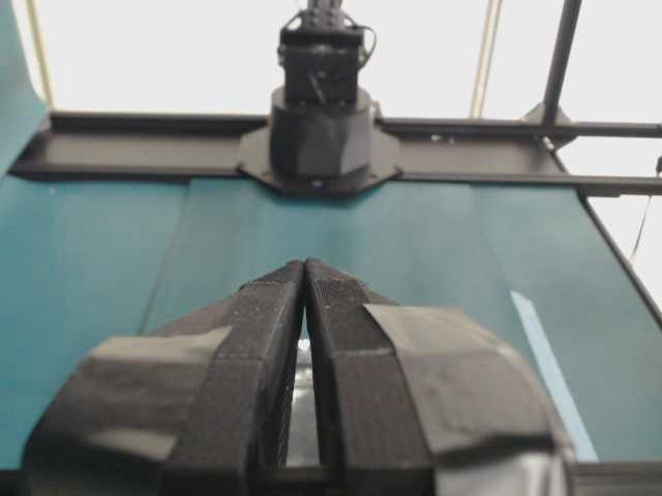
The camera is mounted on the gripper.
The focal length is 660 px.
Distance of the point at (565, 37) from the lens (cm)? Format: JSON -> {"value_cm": 88.1}
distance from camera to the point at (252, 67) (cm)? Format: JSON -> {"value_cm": 121.1}
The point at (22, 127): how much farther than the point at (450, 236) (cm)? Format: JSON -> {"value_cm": 16.6}
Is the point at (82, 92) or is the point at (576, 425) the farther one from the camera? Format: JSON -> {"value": "point at (82, 92)"}
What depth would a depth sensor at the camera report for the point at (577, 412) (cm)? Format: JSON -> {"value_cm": 48.3}
